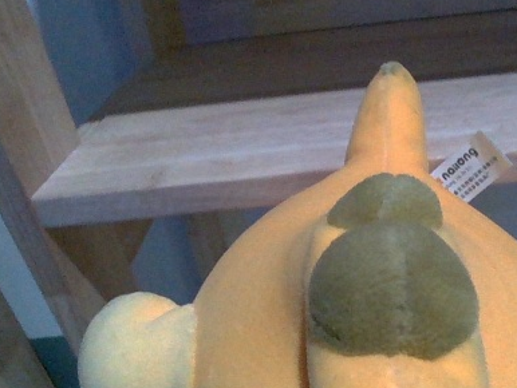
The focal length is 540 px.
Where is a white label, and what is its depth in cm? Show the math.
Position in the image: (480, 167)
Edges: (458, 152), (486, 186)
Span in pixels = sqrt((486 - 458)^2 + (186 - 152)^2) = 44 px
Actual span: about 1.9 cm
Depth = focal length * actual span / span in pixels = 540 * 1.9 / 44 = 23.3 cm
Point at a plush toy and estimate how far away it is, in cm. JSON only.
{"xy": [373, 312], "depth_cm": 6.7}
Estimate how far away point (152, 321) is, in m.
0.154
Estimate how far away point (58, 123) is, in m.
0.282
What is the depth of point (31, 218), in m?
0.258
